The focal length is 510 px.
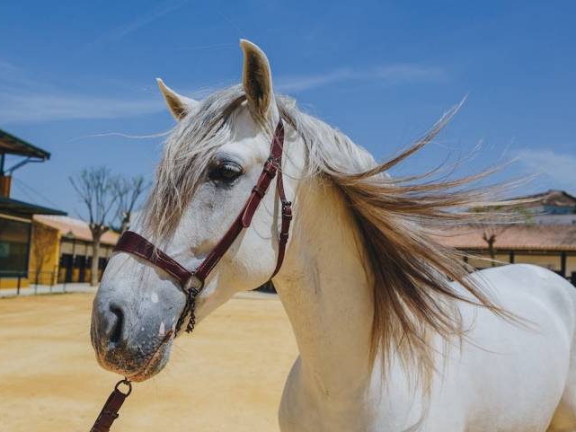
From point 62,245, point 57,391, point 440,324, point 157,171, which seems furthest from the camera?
point 62,245

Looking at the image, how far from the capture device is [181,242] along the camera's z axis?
1.43 m

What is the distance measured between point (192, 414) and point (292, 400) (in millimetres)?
3983

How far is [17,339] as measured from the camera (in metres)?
10.2

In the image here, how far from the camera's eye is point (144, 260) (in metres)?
1.38

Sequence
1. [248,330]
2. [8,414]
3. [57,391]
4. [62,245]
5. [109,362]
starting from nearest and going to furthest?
1. [109,362]
2. [8,414]
3. [57,391]
4. [248,330]
5. [62,245]

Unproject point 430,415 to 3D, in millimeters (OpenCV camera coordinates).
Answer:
(511, 714, 1841)

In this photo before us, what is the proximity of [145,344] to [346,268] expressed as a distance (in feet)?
2.55

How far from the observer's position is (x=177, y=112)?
1.93m

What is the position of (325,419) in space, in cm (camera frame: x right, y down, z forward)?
(13, 71, 179)

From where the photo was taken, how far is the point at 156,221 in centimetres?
144

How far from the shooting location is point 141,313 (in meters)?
1.32

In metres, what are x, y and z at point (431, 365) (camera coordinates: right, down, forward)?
(0.52, 0.54, 1.87)

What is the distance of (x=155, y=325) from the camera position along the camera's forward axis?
4.39 ft

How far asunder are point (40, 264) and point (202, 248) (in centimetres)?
3379

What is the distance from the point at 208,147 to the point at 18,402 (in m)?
5.67

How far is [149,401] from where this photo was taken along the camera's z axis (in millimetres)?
6094

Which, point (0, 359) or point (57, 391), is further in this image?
point (0, 359)

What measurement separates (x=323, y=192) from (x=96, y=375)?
21.7 ft

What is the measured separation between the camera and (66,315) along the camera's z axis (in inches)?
580

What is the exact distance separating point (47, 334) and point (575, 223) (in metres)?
35.6

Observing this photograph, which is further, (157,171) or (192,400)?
(192,400)

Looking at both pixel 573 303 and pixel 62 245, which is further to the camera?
pixel 62 245
